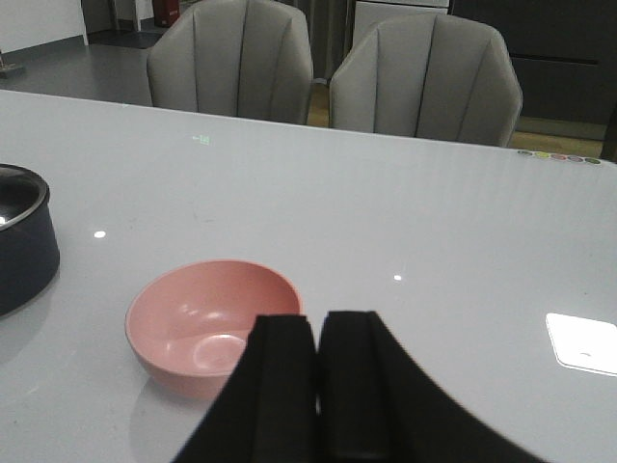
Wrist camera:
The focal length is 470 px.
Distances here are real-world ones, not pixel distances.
From point 345,142 to point 445,299 it is 17.2 in.
Measured from the camera, point 345,142 is 33.9 in away.
The estimated depth of point 378,245 from the camera is 22.7 in.
From the viewpoint of this photo, point 474,109 is 47.6 in away.
From where the picture was taken, point 324,224 is about 24.1 in away.
Looking through the camera, point 189,35 is about 53.6 in away.
